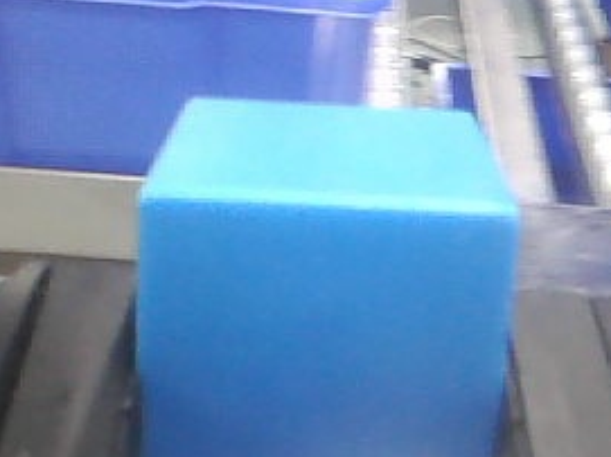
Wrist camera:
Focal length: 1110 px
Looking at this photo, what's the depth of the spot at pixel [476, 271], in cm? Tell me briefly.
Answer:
Close to 10.0 cm.
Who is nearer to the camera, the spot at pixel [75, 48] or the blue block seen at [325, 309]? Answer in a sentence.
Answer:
The blue block seen at [325, 309] sits closer.
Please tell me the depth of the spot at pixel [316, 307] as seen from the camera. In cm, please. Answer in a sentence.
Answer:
It's about 10.3 cm away.
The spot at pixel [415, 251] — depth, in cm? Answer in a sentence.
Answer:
The spot at pixel [415, 251] sits about 9.9 cm away.
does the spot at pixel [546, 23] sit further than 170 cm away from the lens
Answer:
nope
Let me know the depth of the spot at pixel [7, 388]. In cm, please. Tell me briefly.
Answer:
About 9.7 cm from the camera.
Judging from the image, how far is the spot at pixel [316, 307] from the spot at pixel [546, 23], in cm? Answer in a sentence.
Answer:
That's roughly 96.1 cm.
